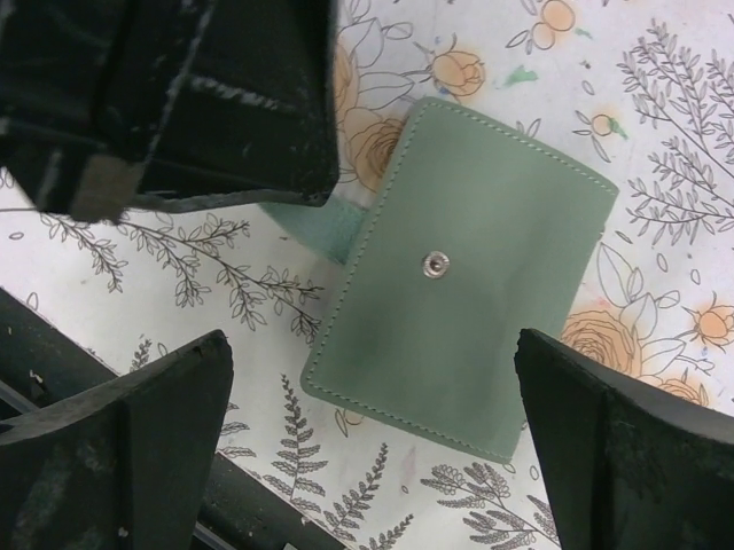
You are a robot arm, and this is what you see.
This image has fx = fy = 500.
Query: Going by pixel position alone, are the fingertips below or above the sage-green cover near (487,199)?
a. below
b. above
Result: a.
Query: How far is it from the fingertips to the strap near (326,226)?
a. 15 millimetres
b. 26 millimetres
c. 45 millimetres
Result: c.
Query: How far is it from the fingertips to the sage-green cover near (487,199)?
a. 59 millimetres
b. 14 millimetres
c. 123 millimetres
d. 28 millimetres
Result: a.
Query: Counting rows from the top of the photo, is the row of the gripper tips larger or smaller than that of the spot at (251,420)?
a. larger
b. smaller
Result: b.
